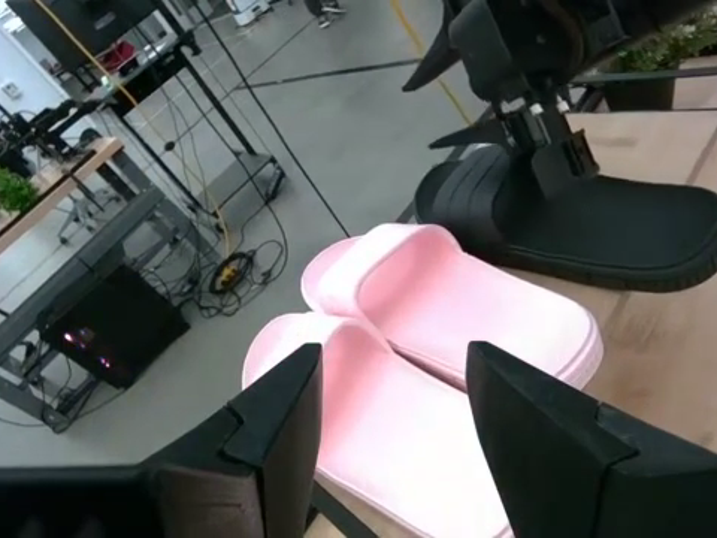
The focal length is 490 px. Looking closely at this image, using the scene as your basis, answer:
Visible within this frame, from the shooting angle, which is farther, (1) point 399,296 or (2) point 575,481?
(1) point 399,296

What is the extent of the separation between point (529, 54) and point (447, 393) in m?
0.19

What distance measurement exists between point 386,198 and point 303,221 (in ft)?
1.59

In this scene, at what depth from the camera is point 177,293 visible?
2.51m

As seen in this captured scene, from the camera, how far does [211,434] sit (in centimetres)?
6.4

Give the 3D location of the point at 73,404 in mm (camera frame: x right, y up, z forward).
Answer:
(-1446, -686, 2392)

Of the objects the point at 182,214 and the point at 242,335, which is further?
the point at 182,214

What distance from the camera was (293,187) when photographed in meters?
2.90

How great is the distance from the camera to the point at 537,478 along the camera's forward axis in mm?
75

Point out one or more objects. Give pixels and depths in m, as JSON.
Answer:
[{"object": "slide", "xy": [598, 224], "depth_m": 0.321}]

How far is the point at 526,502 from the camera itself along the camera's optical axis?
7.8cm

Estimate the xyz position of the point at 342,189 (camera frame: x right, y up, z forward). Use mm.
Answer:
(-87, 431, 2619)

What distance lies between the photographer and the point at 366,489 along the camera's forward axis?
27.1 centimetres

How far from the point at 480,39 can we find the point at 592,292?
175 mm

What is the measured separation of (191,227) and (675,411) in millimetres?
2606

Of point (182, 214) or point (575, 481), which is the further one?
point (182, 214)

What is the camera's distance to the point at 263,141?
11.920ft

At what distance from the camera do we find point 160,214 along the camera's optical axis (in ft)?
8.47
